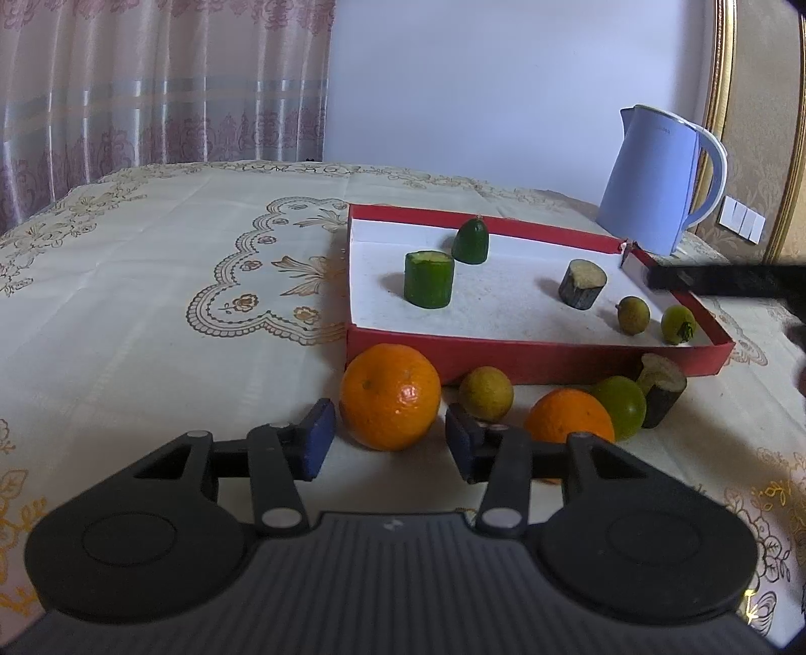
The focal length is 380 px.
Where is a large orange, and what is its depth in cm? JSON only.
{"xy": [390, 394], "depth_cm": 13.3}
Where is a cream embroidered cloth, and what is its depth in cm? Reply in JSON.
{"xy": [169, 301], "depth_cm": 22.3}
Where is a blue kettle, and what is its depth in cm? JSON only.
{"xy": [645, 205], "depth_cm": 46.2}
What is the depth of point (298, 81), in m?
1.06
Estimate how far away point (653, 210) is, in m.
0.46
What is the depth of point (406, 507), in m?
0.13
